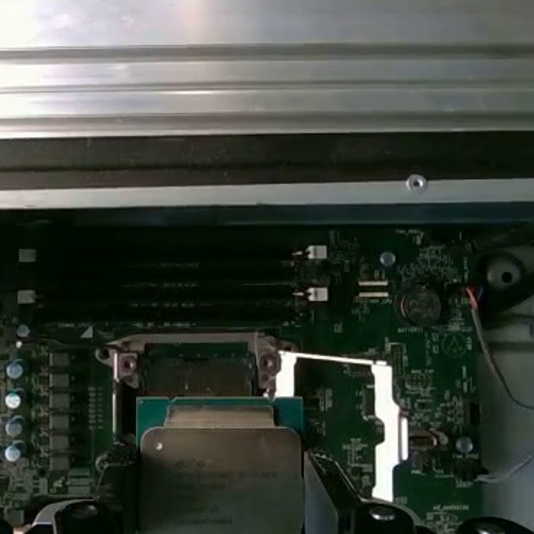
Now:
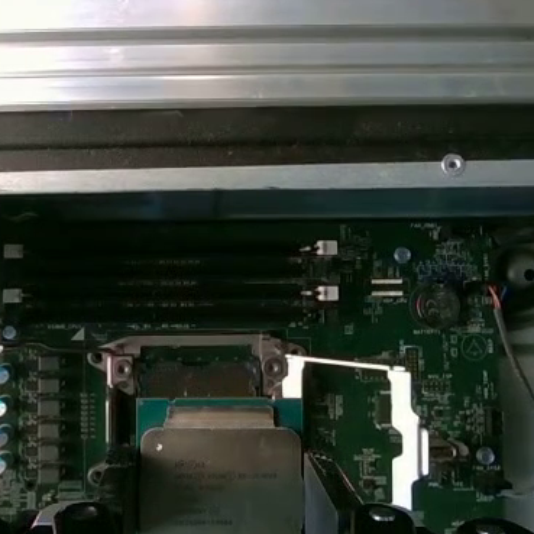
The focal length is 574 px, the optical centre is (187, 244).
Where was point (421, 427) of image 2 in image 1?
[402, 417]
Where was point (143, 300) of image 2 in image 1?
[147, 300]
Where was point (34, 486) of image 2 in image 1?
[46, 473]
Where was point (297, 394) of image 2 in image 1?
[290, 388]
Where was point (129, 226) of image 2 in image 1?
[134, 232]
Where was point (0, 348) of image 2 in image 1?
[18, 344]
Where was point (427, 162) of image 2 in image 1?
[396, 181]
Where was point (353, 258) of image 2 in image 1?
[342, 261]
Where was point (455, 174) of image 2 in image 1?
[419, 192]
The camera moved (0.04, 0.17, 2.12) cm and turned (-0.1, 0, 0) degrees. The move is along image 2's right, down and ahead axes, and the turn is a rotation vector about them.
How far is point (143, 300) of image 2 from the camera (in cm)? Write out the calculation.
Same point in image 1: (147, 300)
Lens distortion: small
Without the rotation = (147, 300) rotated by (0.1, 0, 0) degrees = (147, 299)
Parallax in x = 147 - 143 = 4 px, too small to triangulate
Depth ~ 27.2 cm
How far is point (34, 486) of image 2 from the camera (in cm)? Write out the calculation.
Same point in image 1: (46, 473)
Lens distortion: small
Without the rotation = (46, 473) rotated by (0.1, 0, 0) degrees = (46, 472)
Parallax in y = 472 - 486 = -14 px
Pixels from centre = 472 - 244 = 228 px
Depth = (focal length * move down - pixels from centre * move ahead) / parallax = (574 * 0.17 - 228 * 2.12) / (-14) = (97.58 - 483.36) / (-14) = -385.78 / (-14) = 27.6 cm
